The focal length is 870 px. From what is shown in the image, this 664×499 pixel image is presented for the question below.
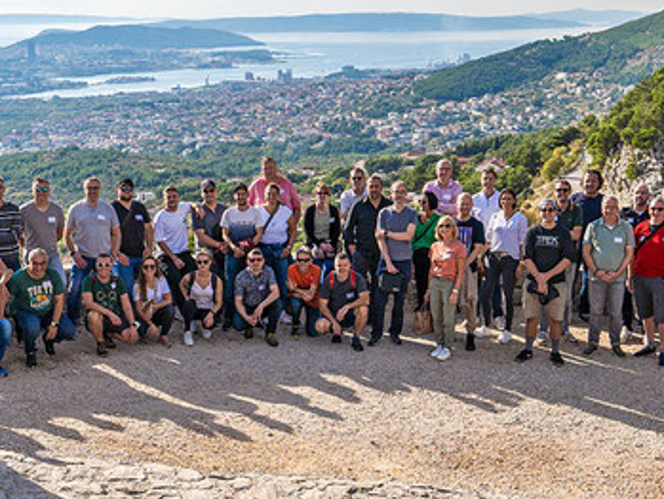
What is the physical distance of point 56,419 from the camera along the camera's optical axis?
793 cm

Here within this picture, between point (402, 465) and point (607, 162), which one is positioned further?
point (607, 162)

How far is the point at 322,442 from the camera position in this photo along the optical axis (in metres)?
7.82

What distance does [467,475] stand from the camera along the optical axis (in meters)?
7.39

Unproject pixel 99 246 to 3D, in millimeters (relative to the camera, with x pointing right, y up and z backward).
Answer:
(-2846, 35, -10417)

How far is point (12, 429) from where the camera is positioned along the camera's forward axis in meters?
7.61

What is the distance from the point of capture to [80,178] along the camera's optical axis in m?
72.8

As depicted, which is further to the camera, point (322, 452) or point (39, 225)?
point (39, 225)

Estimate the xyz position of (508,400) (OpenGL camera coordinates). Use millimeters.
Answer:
(1747, -1524, -9004)

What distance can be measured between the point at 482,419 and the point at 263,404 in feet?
6.89

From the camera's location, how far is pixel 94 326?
9867 millimetres

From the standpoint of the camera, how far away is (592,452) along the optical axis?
7.91 metres

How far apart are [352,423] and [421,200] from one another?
12.8ft

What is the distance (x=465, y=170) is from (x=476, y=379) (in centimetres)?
5463

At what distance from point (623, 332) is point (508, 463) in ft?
14.7

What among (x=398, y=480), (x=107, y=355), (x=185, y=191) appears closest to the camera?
(x=398, y=480)

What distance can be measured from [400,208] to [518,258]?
1505 millimetres

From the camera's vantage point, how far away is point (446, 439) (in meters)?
8.05

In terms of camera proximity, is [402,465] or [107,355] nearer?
[402,465]

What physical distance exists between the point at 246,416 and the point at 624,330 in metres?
5.46

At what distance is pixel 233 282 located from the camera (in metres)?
10.8

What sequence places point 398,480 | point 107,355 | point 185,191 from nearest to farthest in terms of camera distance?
point 398,480 → point 107,355 → point 185,191

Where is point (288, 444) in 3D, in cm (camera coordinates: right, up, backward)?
(-40, -174, -774)
